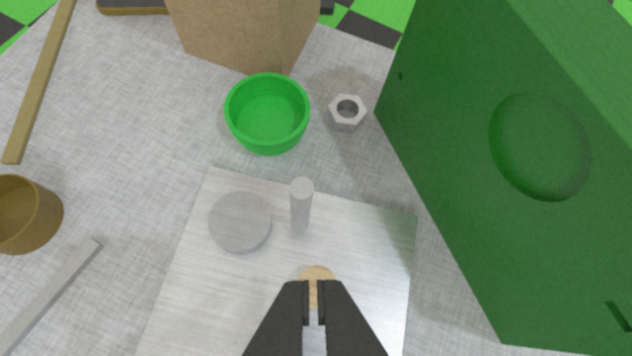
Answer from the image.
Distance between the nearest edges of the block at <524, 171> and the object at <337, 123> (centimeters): 1.0 centimetres
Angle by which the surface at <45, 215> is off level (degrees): 90°
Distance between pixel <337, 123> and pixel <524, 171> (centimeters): 12.9 centimetres
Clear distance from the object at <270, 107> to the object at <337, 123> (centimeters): 1.5 centimetres
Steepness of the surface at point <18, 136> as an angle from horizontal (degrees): 0°
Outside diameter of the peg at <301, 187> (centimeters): 1.1 centimetres
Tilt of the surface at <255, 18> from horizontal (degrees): 90°
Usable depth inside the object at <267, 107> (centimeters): 2.0 centimetres
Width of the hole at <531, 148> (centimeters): 4.7 centimetres
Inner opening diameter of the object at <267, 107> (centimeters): 5.3 centimetres
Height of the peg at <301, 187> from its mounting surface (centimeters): 6.6 centimetres
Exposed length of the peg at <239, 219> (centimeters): 1.3 centimetres
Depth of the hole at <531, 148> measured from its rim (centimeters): 0.4 centimetres
